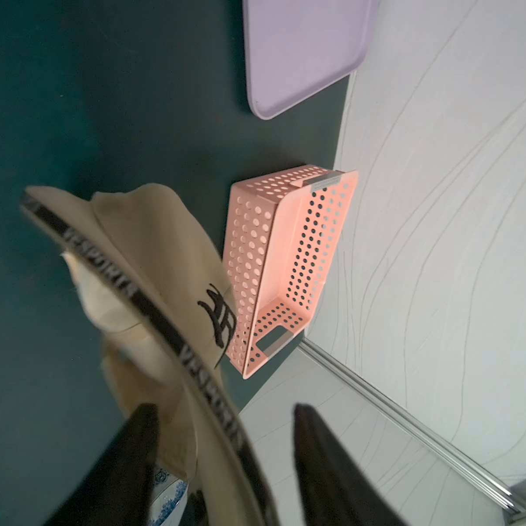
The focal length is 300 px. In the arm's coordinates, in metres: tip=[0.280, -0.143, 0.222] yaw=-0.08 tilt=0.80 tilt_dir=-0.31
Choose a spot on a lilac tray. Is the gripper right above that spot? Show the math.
Lilac tray: at (307, 39)
Spot straight below the gripper: (20, 198)
Offset right in the image ≈ 0.346 m
Offset up in the image ≈ 0.081 m
Image right, in the arm's axes = (cos(yaw), sin(yaw)) = (cos(-0.08), sin(-0.08)) = (0.997, -0.080)
Image up, in the arm's axes = (-sin(yaw), cos(yaw)) = (0.080, 0.997)
Move = offset right × image right + offset up × image up = 0.346 × (0.997, -0.080) + 0.081 × (0.080, 0.997) = (0.351, 0.053) m
Goal = tip + move = (0.280, -0.143) + (0.351, 0.053) = (0.631, -0.090) m
Length of the move = √(0.351² + 0.053²) = 0.355 m
Lined up (within 0.02 m)? 0.355 ≥ 0.02, so no
